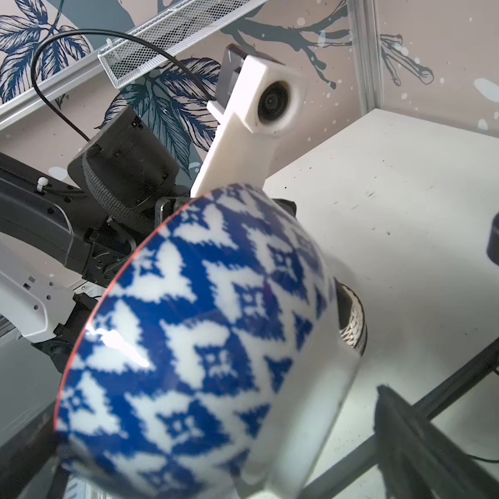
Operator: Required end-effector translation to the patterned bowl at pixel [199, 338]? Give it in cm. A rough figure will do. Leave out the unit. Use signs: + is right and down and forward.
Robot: -1, -4, -1
